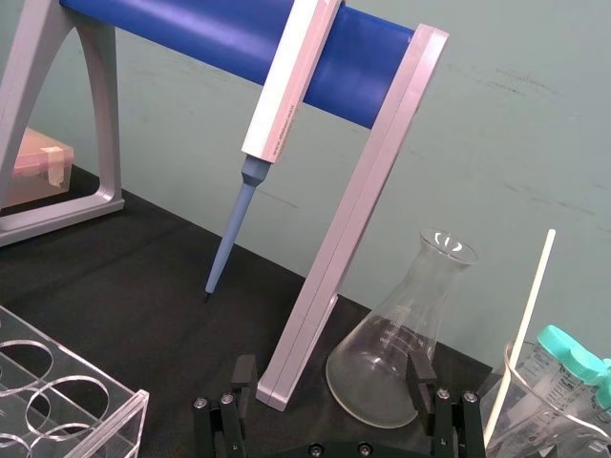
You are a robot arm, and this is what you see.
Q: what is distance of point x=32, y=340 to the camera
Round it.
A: 18cm
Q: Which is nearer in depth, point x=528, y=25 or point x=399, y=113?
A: point x=399, y=113
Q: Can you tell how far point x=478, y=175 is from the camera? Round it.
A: 59cm
